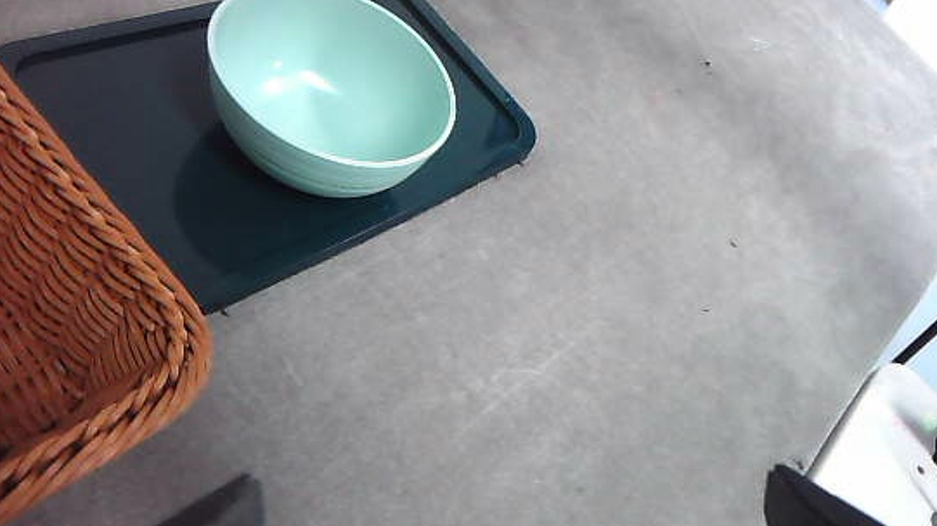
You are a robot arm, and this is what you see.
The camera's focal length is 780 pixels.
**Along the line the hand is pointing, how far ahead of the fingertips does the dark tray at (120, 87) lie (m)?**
0.30 m

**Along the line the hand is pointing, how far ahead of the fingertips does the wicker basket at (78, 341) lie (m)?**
0.17 m

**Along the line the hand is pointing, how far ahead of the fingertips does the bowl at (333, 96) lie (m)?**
0.36 m

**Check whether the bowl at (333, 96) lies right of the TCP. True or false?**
false

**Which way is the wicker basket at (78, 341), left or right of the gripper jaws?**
left

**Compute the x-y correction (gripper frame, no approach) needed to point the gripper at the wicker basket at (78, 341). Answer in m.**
left: 0.17 m / down: 0.05 m

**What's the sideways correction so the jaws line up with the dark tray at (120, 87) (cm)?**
left: 20 cm

